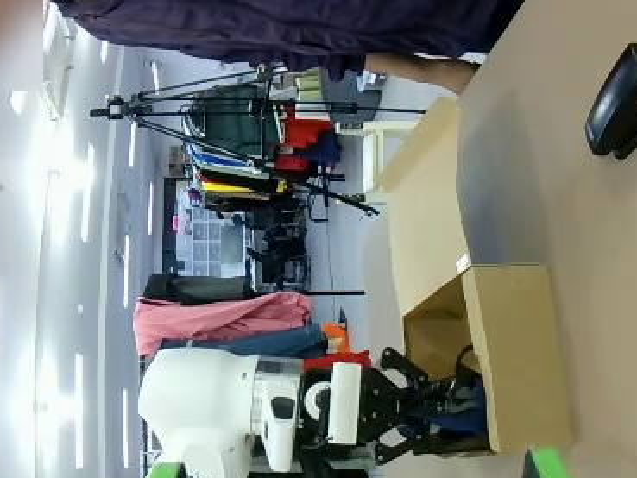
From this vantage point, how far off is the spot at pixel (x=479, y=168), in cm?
76

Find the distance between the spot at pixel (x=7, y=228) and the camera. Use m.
3.86

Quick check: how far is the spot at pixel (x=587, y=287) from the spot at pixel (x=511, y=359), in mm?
98

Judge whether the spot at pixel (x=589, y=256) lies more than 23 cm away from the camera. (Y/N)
Y

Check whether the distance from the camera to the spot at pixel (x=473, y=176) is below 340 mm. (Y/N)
N

